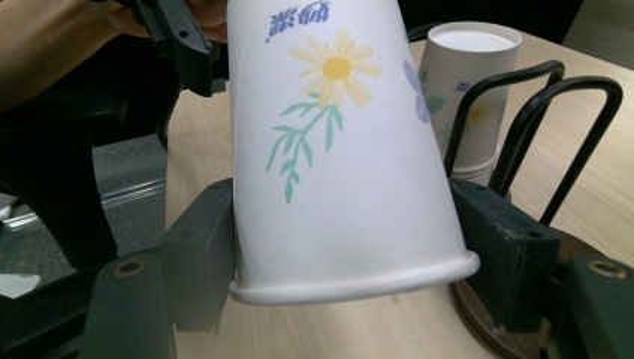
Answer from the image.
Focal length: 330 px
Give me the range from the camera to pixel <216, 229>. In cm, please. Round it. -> Close to 6 centimetres.
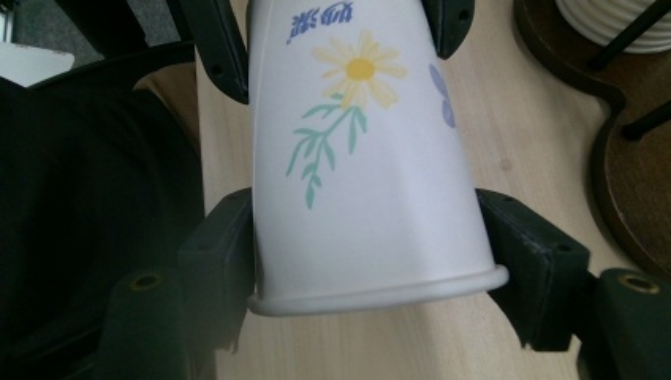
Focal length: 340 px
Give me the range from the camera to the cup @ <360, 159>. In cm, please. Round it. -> Close to 6 centimetres.
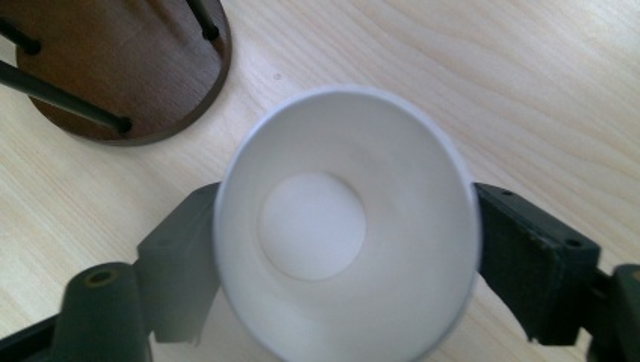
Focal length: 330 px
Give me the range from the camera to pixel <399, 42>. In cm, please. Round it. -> Close to 18 centimetres.
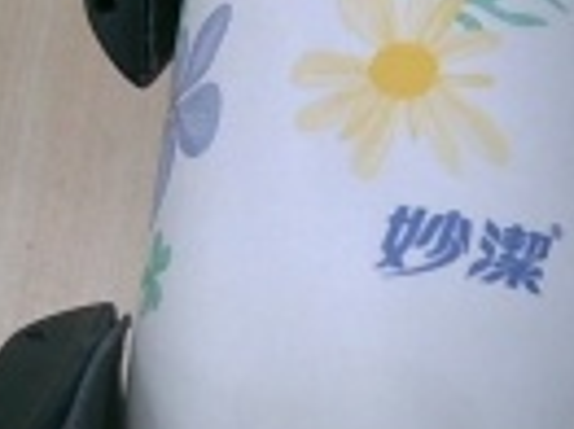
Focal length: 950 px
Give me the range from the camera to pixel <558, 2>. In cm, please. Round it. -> Close to 8 centimetres.
